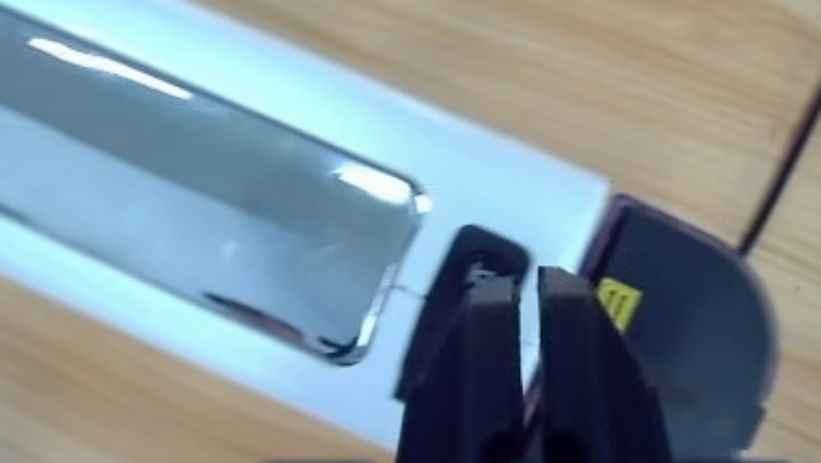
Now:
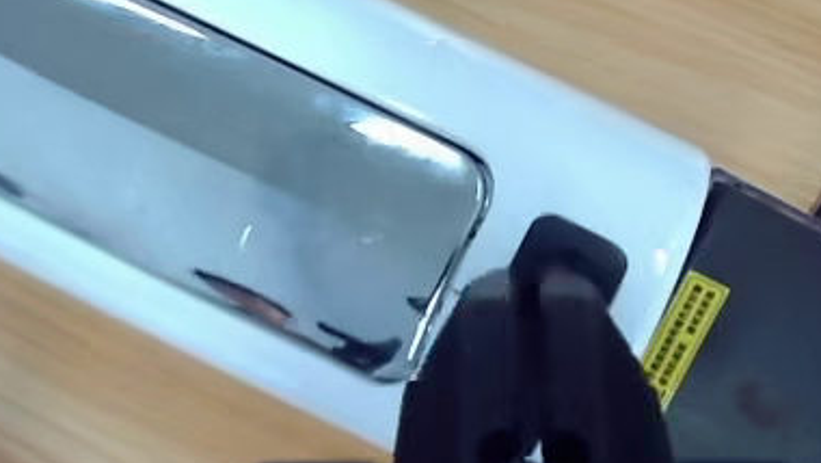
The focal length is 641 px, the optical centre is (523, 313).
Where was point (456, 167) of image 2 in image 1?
[397, 191]
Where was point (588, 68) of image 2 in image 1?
[537, 121]
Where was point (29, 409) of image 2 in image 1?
[24, 451]
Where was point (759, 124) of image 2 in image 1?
[690, 165]
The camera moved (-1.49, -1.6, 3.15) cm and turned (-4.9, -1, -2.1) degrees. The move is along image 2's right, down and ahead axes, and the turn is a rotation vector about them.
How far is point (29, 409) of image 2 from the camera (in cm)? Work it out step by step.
In image 1: (24, 451)
Lens distortion: small
Without the rotation = (24, 451) rotated by (4.9, 1, 2.1) degrees = (45, 376)
Shift in y = 376 − 409 = -33 px
Pixels from centre = 376 − 313 = 63 px
Depth = (focal length × move down − pixels from centre × move ahead) / shift = (641 × (-1.6) − 63 × 3.15) / (-33) = (-1025.6 − 198.45) / (-33) = -1224.05 / (-33) = 37.1 cm
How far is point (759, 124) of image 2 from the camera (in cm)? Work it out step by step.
In image 1: (690, 165)
Lens distortion: small
Without the rotation = (690, 165) rotated by (4.9, 1, 2.1) degrees = (713, 112)
Shift in x = 713 − 759 = -46 px
Pixels from centre = 713 − 523 = 190 px
Depth = (focal length × move right − pixels from centre × move ahead) / shift = (641 × (-1.49) − 190 × 3.15) / (-46) = (-955.09 − 598.5) / (-46) = -1553.59 / (-46) = 33.8 cm
